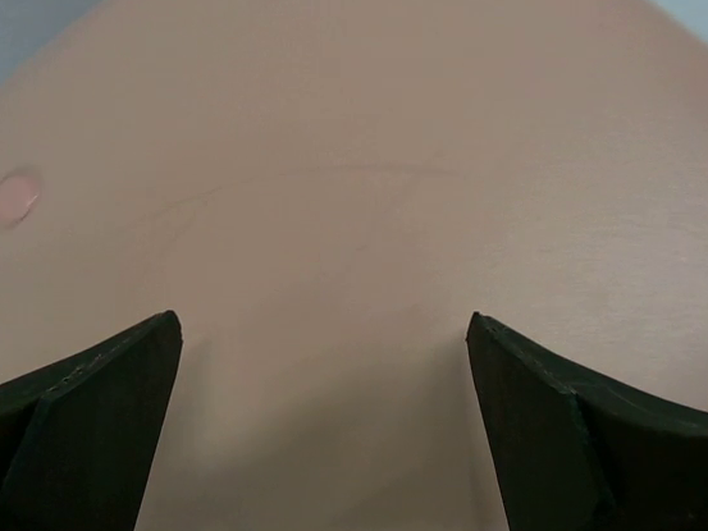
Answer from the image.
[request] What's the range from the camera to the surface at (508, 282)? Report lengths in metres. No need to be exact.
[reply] Depth: 0.17 m.
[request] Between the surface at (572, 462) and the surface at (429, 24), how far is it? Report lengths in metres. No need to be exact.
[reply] About 0.18 m.
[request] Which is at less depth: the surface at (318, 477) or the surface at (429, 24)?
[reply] The closer one is the surface at (318, 477).
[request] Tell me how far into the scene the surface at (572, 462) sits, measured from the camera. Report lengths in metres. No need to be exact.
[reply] The camera is 0.08 m from the surface at (572, 462).
